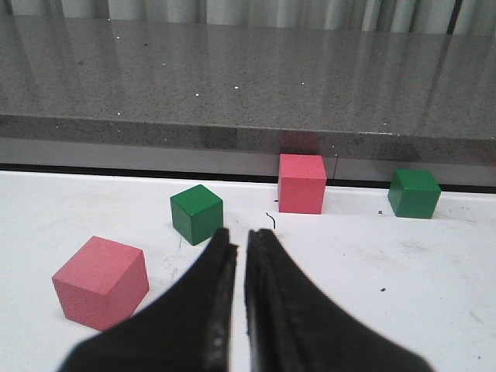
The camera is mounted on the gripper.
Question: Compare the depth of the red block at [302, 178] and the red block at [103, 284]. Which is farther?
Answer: the red block at [302, 178]

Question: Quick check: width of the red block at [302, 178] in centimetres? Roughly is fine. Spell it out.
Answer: six centimetres

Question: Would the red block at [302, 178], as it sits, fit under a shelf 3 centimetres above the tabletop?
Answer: no

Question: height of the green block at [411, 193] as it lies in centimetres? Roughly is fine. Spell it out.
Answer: five centimetres

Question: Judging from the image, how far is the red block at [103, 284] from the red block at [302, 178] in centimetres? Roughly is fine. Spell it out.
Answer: twenty-seven centimetres

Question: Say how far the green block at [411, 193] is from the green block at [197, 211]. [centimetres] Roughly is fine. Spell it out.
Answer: twenty-eight centimetres

